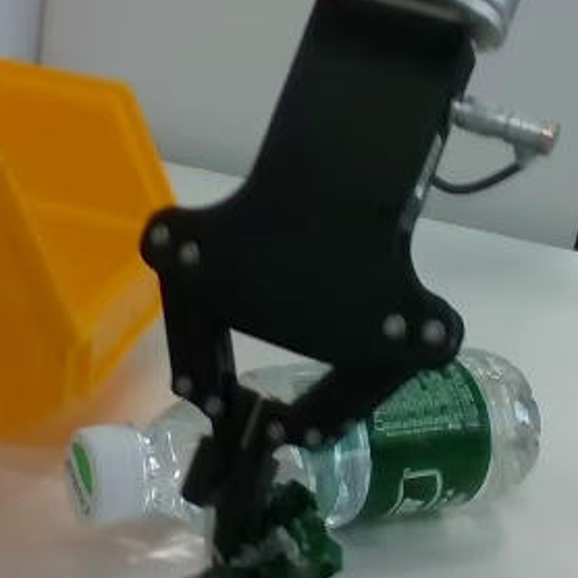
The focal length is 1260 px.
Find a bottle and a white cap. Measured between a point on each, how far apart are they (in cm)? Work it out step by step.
Bottle: pixel (452, 439), depth ~ 45.5 cm
White cap: pixel (107, 456), depth ~ 40.9 cm
Offset in the image plane ~ 11.8 cm
Depth offset = 45.5 - 40.9 = 4.6 cm
Distance = sqrt(offset in the image plane**2 + depth offset**2) = sqrt(11.8**2 + 4.6**2) = 12.7 cm
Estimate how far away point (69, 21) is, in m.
0.902
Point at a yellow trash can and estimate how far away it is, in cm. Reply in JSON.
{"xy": [5, 184], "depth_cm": 43.7}
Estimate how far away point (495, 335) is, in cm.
66.8
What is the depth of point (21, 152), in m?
0.566
